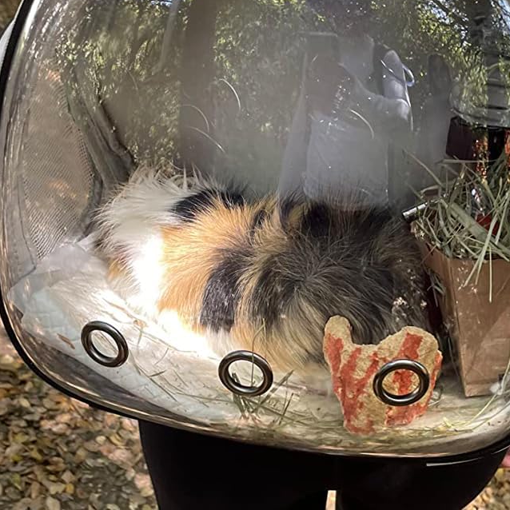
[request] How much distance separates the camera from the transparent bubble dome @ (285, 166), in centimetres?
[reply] 74.8 centimetres
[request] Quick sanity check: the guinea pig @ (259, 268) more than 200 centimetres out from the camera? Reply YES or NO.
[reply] NO
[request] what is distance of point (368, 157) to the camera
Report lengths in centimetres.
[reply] 73.4 centimetres
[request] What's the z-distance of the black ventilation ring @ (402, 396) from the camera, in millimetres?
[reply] 706 millimetres
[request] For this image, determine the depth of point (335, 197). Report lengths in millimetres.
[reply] 735 millimetres
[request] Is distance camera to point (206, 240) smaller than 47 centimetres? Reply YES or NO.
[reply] NO
